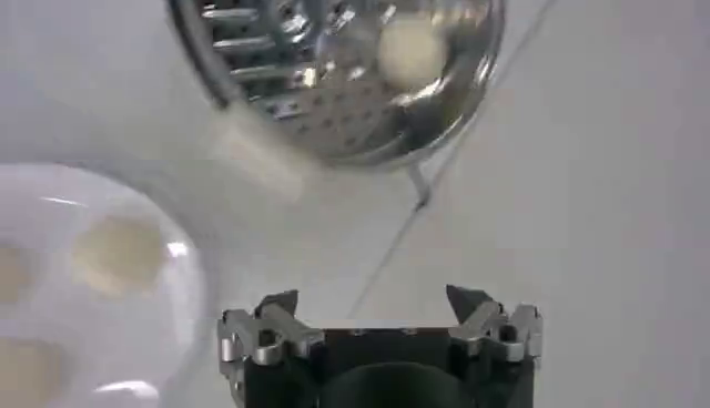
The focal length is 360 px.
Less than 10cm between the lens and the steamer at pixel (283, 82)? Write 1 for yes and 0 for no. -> 0
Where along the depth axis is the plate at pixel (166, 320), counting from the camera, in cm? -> 44.6cm or so.
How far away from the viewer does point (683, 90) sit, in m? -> It's about 0.447m away.
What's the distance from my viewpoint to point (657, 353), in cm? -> Maybe 42.1cm.
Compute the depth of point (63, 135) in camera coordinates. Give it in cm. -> Somewhere near 36.8cm.
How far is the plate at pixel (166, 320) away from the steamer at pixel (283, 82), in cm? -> Looks like 32.7cm.
